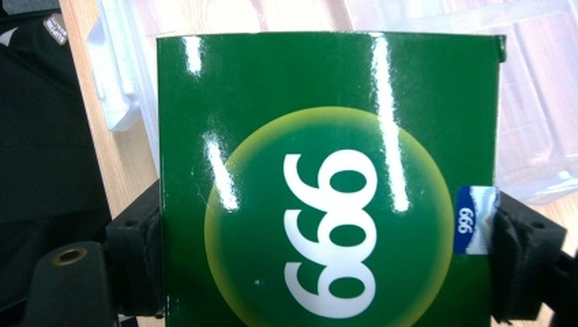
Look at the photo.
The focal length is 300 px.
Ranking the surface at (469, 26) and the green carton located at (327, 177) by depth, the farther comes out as the surface at (469, 26).
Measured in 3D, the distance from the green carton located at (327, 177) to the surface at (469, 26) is 13.6 inches.
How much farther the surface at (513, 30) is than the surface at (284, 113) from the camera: 10.2 inches.
